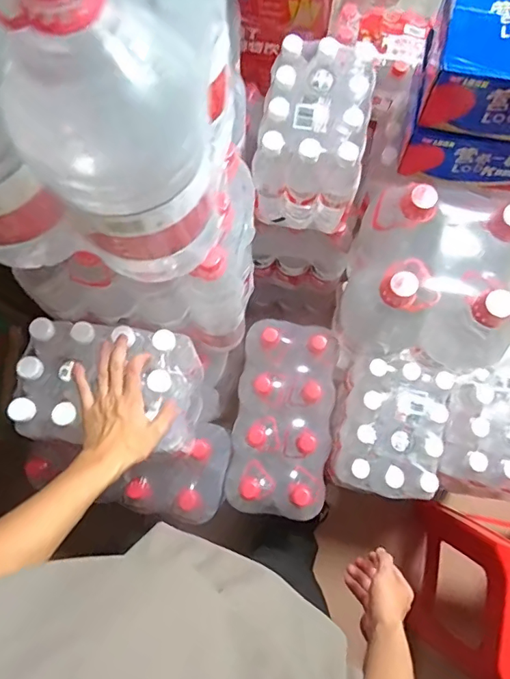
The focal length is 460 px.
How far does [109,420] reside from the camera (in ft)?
1.944

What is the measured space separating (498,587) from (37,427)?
0.994 meters

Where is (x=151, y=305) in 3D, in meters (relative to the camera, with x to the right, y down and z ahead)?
(-0.163, -0.053, 0.728)

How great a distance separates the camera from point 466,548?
3.773 ft

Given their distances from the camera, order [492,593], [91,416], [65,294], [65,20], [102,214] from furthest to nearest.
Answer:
[492,593] > [65,294] > [91,416] > [102,214] > [65,20]

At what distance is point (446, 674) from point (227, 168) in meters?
1.568

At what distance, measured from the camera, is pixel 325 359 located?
0.926m

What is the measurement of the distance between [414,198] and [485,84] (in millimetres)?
185

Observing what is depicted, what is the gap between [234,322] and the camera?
29.42 inches

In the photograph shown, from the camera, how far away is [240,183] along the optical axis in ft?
2.188

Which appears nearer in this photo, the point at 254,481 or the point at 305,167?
the point at 305,167

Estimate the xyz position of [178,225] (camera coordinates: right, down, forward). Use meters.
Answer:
(-0.076, -0.113, 0.458)

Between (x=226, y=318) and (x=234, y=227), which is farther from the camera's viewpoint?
(x=226, y=318)

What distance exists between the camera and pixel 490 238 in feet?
2.585

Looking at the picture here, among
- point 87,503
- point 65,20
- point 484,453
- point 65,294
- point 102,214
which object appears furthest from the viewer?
point 484,453

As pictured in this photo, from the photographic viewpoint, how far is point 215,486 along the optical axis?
0.870 m

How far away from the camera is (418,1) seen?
1.291 meters

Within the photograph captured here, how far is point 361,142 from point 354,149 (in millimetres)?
31

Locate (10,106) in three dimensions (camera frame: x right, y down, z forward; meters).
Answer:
(-0.191, -0.182, 0.363)

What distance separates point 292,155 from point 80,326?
421 mm

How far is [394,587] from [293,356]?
0.436 m

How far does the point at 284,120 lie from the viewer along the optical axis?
2.411 ft

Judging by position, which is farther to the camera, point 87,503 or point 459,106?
point 459,106
